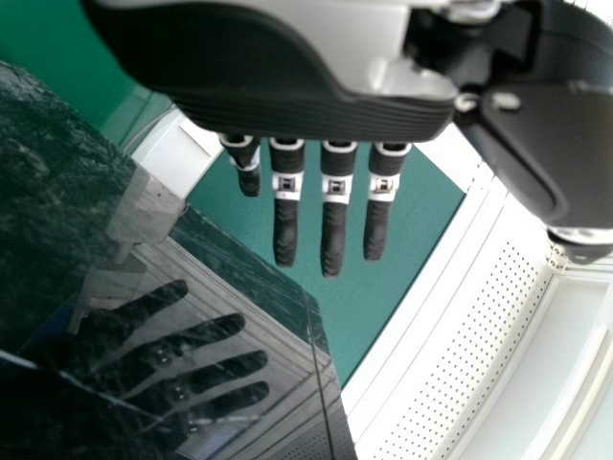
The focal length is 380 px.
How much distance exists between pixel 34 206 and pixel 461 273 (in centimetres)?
72.3

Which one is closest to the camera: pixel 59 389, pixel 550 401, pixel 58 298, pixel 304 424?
pixel 59 389

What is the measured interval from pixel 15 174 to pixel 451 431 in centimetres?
84.1

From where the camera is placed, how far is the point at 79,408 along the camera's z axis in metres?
0.068

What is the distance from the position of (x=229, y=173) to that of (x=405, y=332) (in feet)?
1.454

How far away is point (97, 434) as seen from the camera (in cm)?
6.5

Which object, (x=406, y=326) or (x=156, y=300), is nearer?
(x=156, y=300)

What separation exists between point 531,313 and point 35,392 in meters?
0.868

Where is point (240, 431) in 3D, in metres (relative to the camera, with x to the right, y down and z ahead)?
(-0.021, 0.060, 0.097)

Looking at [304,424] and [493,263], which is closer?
[304,424]

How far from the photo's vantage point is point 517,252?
2.410ft

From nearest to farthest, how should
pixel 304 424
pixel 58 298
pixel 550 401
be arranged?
pixel 58 298 → pixel 304 424 → pixel 550 401

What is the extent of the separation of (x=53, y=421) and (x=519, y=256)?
2.741 feet

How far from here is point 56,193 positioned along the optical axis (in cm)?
13.6

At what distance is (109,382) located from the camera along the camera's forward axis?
0.264ft

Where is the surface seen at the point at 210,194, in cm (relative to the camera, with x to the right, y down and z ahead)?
(-18.3, -4.8, 64.4)

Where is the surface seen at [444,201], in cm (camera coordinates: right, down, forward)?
(25.8, -4.0, 72.4)

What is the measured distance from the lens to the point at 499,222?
2.399ft

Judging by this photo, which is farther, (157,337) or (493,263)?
(493,263)

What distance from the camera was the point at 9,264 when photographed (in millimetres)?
86

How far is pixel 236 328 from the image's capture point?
150 mm

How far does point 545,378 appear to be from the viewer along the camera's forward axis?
24.47 inches

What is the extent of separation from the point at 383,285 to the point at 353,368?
17.3cm
